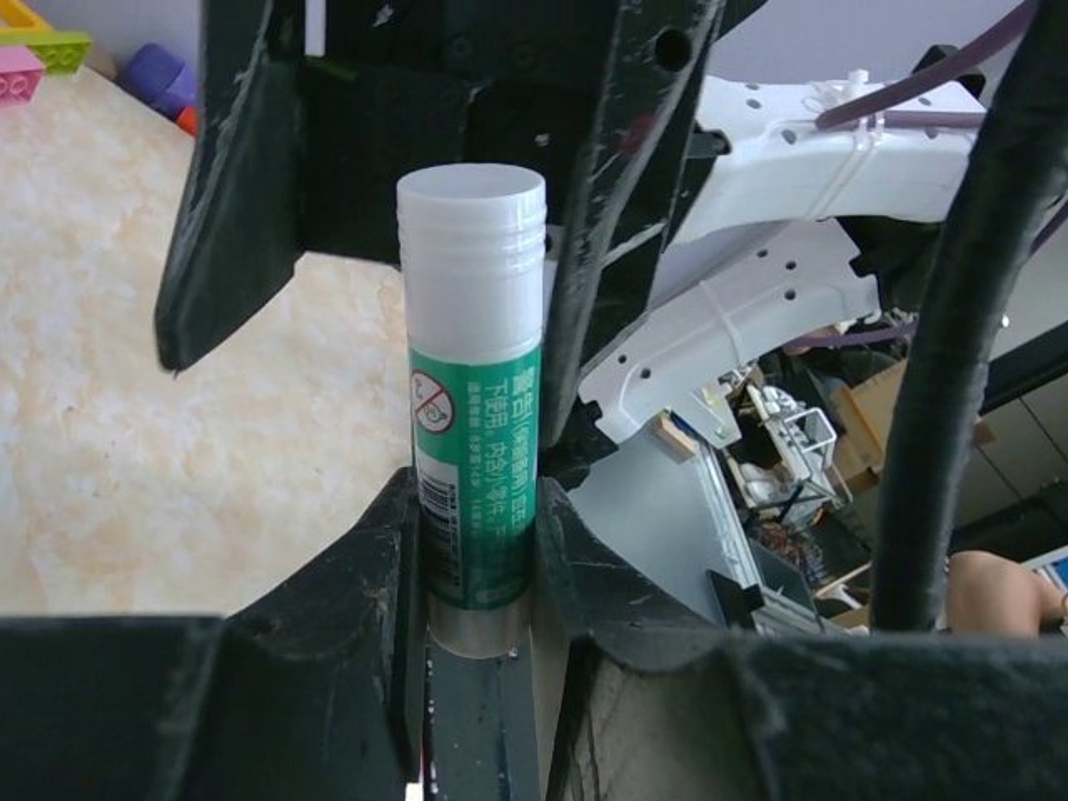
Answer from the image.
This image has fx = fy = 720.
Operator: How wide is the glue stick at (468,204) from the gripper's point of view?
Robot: roughly 0.7 inches
